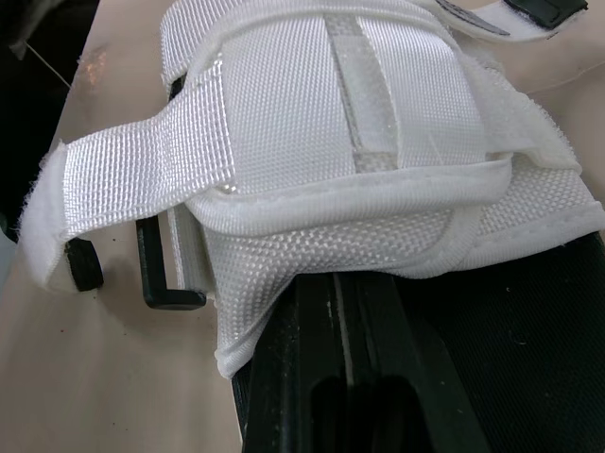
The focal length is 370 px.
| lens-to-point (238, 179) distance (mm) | 70 |
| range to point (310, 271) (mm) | 68 |
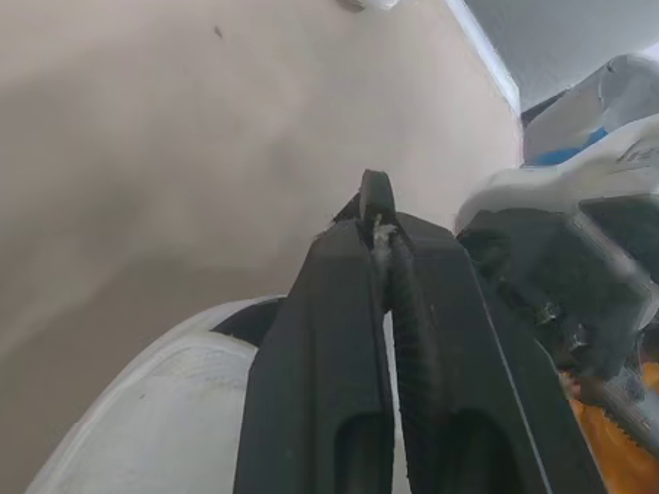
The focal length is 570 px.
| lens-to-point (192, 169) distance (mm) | 172 |
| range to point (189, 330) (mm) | 112 |
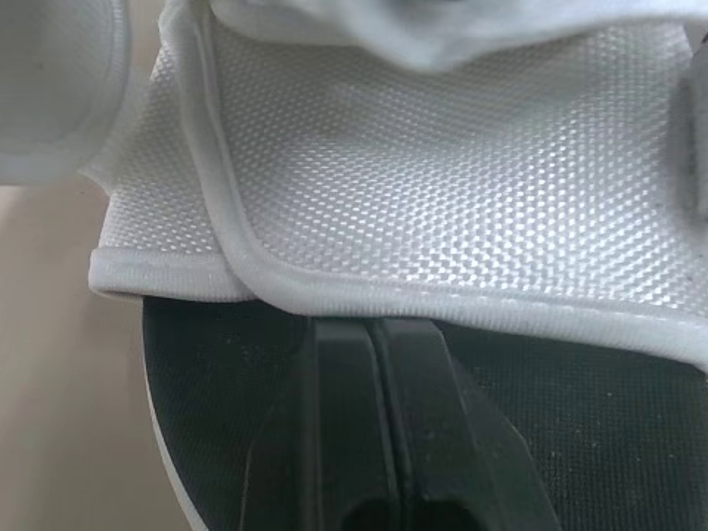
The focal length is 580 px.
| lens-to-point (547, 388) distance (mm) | 90 |
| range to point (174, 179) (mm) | 102 |
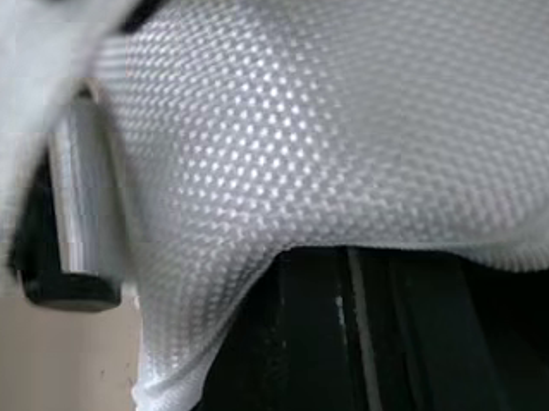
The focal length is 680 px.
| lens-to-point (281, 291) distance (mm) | 66 |
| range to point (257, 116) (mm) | 71 |
